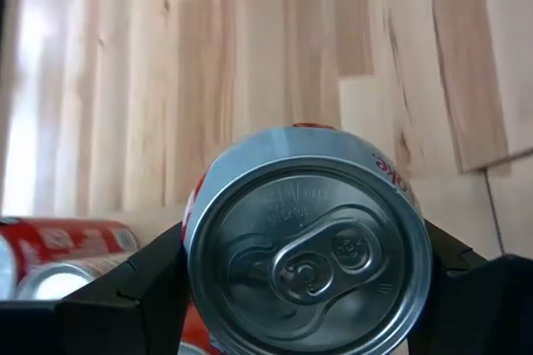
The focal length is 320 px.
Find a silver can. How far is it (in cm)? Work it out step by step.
Location: (307, 243)
Opposite edges: (184, 240), (428, 240)
Span in pixels = 428 − 184 = 244 px
Actual span ≈ 5.8 cm
Depth = focal length × actual span / span in pixels = 320 × 5.8 / 244 = 7.6 cm
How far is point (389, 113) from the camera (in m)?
0.290
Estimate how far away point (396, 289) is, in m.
0.079
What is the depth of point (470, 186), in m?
0.228
